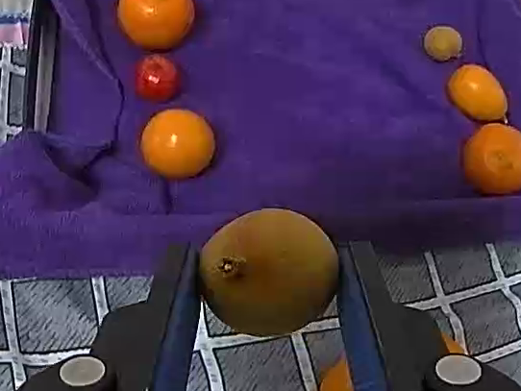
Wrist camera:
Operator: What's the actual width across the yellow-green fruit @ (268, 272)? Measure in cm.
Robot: 2.7 centimetres
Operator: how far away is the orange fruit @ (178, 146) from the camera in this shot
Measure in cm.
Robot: 26.7 centimetres
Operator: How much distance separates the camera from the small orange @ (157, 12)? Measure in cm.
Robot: 30.9 centimetres
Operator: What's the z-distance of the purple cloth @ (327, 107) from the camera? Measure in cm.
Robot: 34.0 centimetres
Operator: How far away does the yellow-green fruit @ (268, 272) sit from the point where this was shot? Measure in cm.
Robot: 10.9 centimetres
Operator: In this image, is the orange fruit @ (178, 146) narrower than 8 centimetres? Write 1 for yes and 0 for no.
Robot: 1
